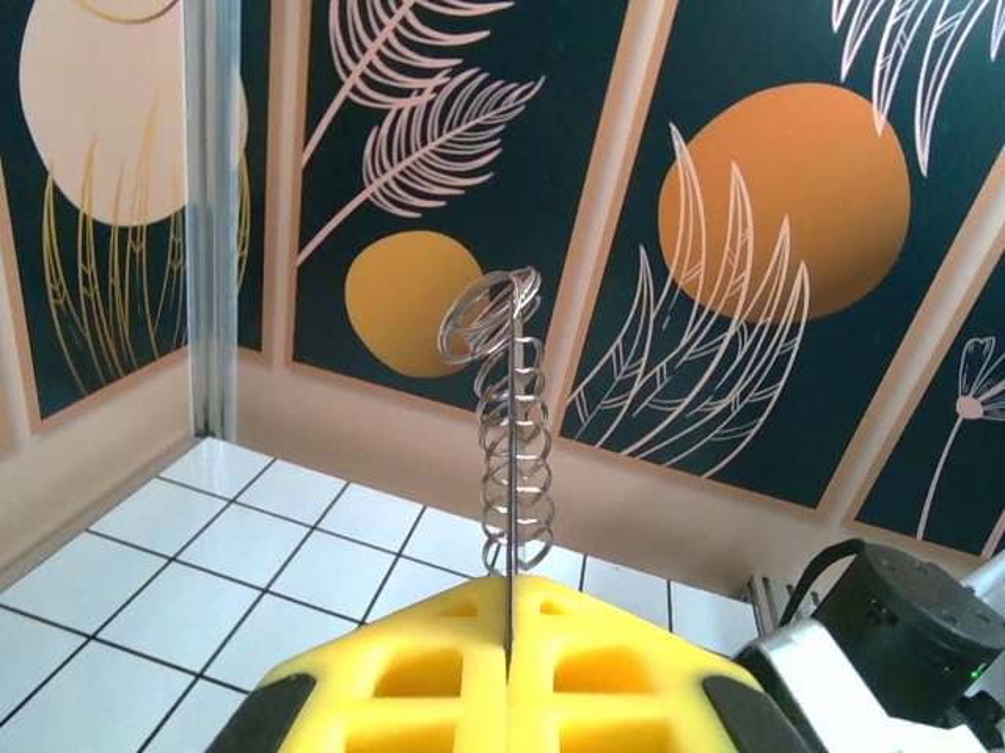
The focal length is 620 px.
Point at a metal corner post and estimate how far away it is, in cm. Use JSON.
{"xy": [208, 289], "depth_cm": 74.7}
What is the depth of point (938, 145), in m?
0.550
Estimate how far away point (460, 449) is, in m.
0.790
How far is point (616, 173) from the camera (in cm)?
62.0
